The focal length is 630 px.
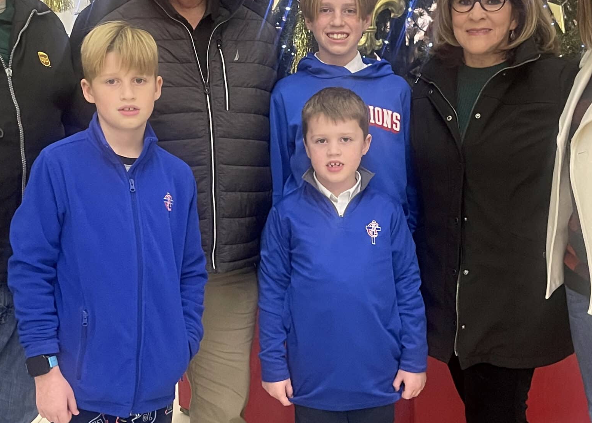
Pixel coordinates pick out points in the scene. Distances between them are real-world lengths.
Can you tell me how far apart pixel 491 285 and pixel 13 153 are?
122 centimetres

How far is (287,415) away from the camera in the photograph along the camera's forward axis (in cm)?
247

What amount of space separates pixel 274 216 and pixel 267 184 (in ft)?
0.68

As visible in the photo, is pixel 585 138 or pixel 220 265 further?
pixel 220 265

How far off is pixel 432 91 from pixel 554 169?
0.37 metres

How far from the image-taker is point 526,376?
1.61 m

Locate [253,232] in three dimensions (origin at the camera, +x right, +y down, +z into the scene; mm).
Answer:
(-121, 58, 1802)

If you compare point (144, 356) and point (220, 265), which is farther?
point (220, 265)

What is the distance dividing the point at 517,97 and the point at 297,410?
0.96m

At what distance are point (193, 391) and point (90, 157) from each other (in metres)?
0.84

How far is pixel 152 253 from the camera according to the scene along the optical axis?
1.49 m

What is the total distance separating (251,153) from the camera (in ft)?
5.79

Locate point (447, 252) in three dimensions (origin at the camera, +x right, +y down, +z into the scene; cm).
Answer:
(38, 10, 160)

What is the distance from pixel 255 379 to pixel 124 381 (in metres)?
1.12

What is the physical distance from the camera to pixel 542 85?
5.07 ft

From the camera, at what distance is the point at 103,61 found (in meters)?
1.46

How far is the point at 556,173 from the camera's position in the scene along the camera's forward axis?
4.72 ft

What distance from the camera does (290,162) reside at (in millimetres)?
1753

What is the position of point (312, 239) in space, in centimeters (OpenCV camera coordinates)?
(4, 7, 158)

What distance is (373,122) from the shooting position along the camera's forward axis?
1.70 metres

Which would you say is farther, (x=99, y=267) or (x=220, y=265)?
(x=220, y=265)
